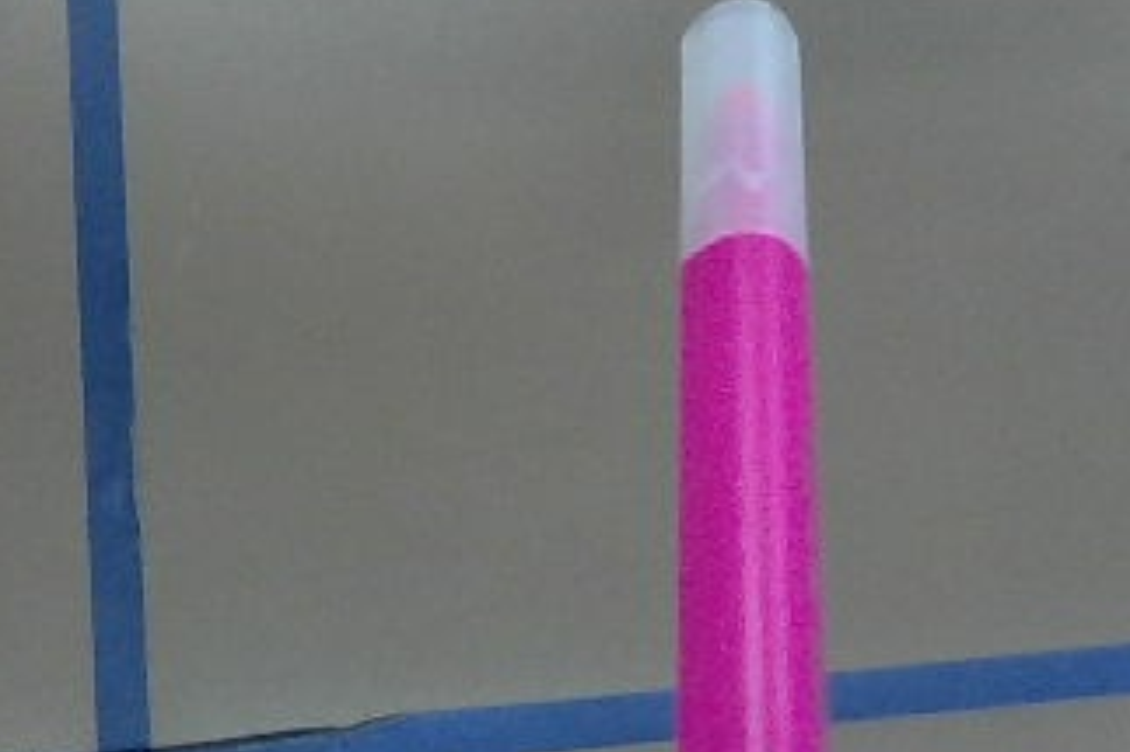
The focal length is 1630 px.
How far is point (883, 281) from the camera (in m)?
0.334
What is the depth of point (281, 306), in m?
0.325
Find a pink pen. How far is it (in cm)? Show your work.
Position in the image: (750, 592)
Endpoints: (681, 581), (817, 574)
Size in the image = √((817 - 681)² + (581 - 574)²) = 136 px
Actual size ≈ 1.4 cm
Depth = focal length × actual size / size in the image = 1630 × 1.4 / 136 = 16.8 cm
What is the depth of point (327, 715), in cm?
31.3
